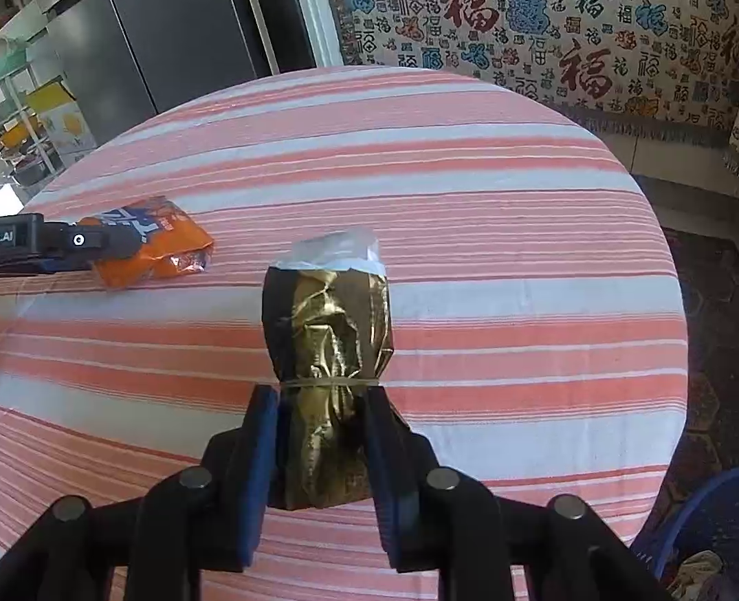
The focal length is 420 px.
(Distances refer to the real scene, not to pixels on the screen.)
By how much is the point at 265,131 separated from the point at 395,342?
27.7 centimetres

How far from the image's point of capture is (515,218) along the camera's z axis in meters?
0.240

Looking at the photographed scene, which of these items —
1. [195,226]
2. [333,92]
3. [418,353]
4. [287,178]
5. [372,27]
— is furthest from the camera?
[372,27]

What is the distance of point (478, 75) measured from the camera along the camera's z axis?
2.467ft

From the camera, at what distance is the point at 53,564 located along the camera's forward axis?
0.041 m

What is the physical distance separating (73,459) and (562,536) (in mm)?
213

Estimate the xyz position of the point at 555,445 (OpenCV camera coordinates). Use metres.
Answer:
(0.074, 0.057, 0.149)

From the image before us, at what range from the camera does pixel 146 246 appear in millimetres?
182

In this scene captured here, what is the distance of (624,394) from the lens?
156mm

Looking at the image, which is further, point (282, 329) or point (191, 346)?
point (191, 346)

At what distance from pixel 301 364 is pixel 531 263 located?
154mm

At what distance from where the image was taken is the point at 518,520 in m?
0.067

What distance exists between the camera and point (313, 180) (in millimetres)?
296

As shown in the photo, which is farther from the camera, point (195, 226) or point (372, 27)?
point (372, 27)

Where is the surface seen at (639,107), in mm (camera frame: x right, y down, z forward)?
(566, -377, 666)

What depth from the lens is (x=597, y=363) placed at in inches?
6.63

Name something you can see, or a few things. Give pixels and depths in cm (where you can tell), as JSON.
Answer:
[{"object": "crumpled gold foil packet", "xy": [324, 318], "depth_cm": 11.0}, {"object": "orange snack bag", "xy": [159, 249], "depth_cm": 18.6}, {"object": "patterned rug", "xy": [716, 304]}]

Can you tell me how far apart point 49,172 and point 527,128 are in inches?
75.96
